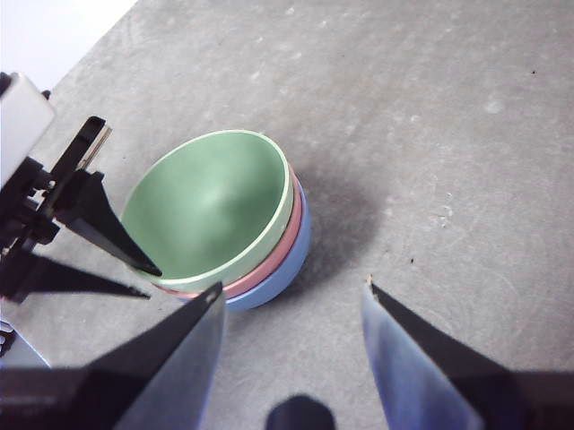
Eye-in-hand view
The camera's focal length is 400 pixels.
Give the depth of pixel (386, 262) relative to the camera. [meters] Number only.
0.361
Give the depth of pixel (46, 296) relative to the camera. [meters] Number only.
0.488
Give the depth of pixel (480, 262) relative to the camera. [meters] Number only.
0.332
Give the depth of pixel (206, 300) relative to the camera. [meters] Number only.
0.111
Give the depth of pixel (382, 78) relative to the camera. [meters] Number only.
0.484
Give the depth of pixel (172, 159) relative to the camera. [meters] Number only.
0.366
